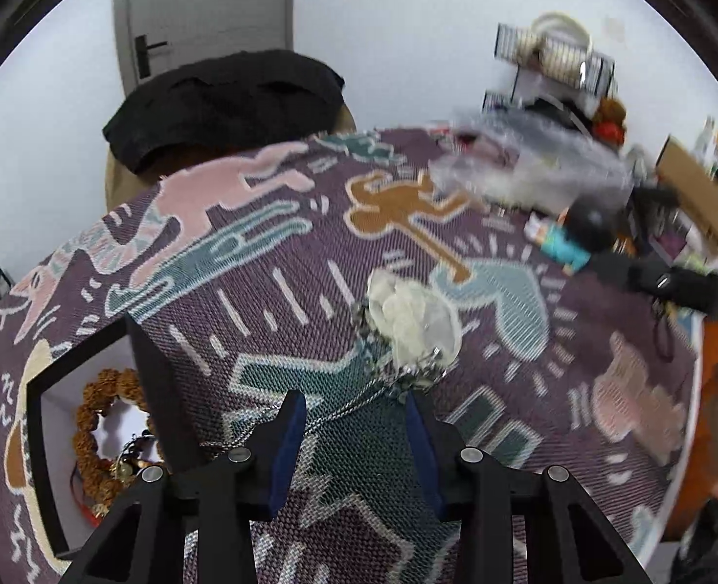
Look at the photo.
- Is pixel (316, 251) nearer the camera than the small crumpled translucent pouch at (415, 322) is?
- no
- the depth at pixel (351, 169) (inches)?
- Estimated at 14.6 inches.
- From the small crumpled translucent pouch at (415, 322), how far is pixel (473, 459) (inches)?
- It comes to 5.0 inches.
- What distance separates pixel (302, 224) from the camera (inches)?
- About 11.3 inches from the camera.
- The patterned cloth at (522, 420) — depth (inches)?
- Somewhere near 6.6 inches.
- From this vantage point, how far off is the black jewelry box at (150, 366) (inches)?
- Depth: 5.3 inches.
